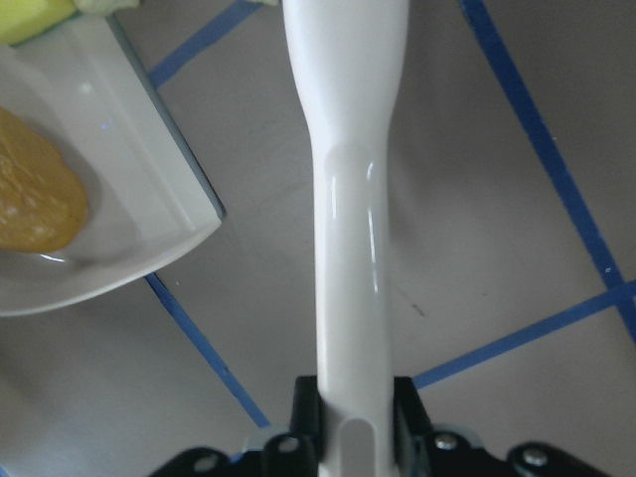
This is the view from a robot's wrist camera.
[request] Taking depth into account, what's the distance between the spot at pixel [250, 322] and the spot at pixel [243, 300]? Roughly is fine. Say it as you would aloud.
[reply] Sixteen millimetres.
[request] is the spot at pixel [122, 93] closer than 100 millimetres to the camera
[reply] No.
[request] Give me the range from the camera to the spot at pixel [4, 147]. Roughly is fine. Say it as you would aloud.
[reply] Two hundred thirty-two millimetres.
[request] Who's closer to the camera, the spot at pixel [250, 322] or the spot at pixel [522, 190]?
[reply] The spot at pixel [522, 190].
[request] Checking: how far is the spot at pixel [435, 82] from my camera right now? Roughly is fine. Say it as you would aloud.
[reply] Two hundred thirty-three millimetres.
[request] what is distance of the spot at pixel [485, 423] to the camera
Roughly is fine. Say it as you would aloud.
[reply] Two hundred ninety-three millimetres.
